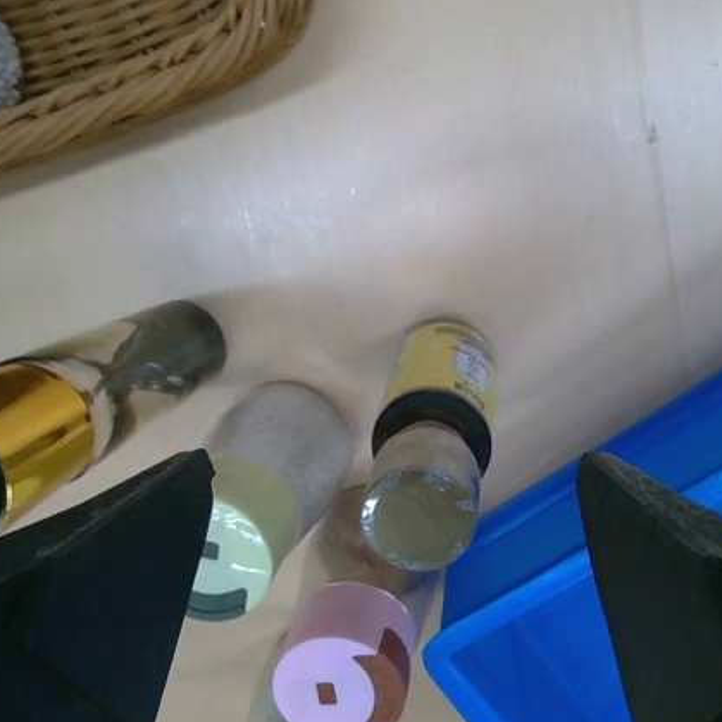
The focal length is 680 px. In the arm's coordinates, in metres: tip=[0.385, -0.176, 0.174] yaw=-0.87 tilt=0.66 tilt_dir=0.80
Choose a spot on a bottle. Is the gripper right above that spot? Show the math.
Bottle: pixel (433, 433)
Going straight down, the gripper lands at: (403, 434)
Error right in the picture ~ 0.007 m
Error up in the picture ~ -0.002 m
Picture right, in the arm's axes = (cos(yaw), sin(yaw)) = (cos(-0.87), sin(-0.87)) = (0.645, -0.764)
Picture up, in the arm's axes = (-sin(yaw), cos(yaw)) = (0.764, 0.645)
Move = error right * picture right + error up * picture up = 0.007 * (0.645, -0.764) + (-0.002) * (0.764, 0.645) = (0.003, -0.007) m
Goal = tip + move = (0.385, -0.176) + (0.003, -0.007) = (0.388, -0.183) m
Distance to move = sqrt(0.003**2 + (-0.007)**2) = 0.008 m
Lined up (within 0.02 m)? 0.008 < 0.02, so yes
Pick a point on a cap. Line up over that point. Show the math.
Cap: pixel (343, 665)
Going straight down, the gripper lands at: (403, 434)
Error right in the picture ~ -0.026 m
Error up in the picture ~ -0.093 m
Picture right, in the arm's axes = (cos(yaw), sin(yaw)) = (cos(-0.87), sin(-0.87)) = (0.645, -0.764)
Picture up, in the arm's axes = (-sin(yaw), cos(yaw)) = (0.764, 0.645)
Move = error right * picture right + error up * picture up = -0.026 * (0.645, -0.764) + (-0.093) * (0.764, 0.645) = (-0.088, -0.040) m
Goal = tip + move = (0.385, -0.176) + (-0.088, -0.040) = (0.297, -0.216) m
Distance to move = sqrt((-0.088)**2 + (-0.040)**2) = 0.097 m
Already lined up (within 0.02 m)? 0.097 >= 0.02, so no
